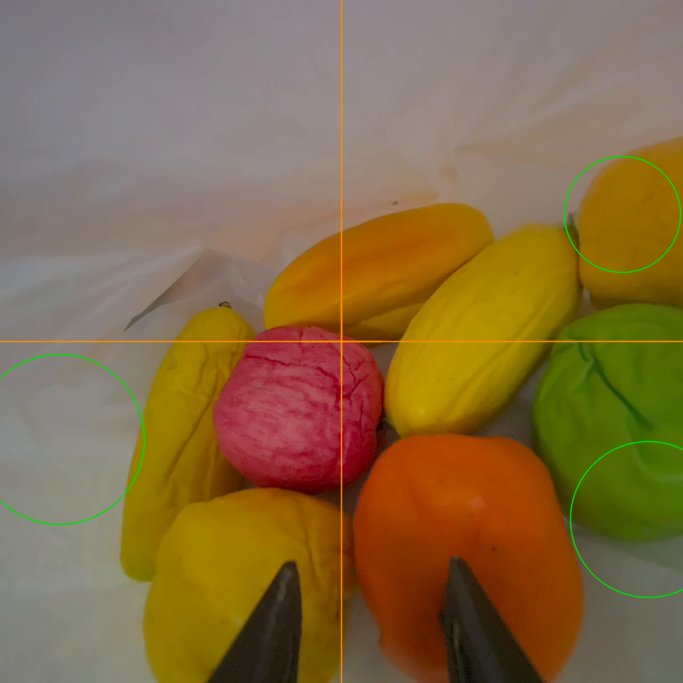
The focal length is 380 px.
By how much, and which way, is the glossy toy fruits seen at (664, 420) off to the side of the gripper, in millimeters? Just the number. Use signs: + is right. 85
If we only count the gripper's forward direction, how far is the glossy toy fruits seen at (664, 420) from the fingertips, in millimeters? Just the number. 28
